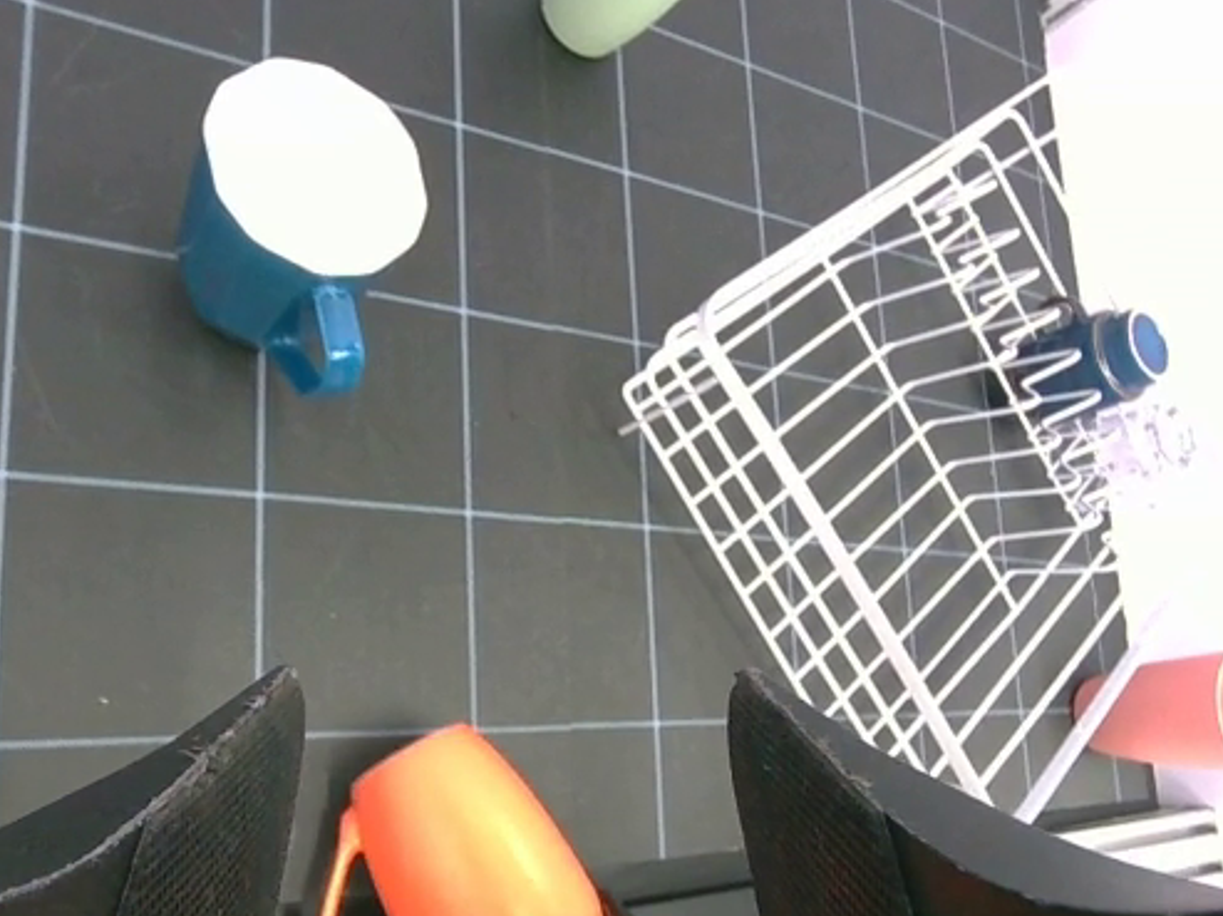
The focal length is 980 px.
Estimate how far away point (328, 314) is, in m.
0.360
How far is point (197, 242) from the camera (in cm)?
37.7
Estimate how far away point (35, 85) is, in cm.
42.4
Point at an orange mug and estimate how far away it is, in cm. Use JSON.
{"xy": [487, 892], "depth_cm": 39.0}
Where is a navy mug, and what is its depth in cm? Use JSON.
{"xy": [1120, 346], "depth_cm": 62.7}
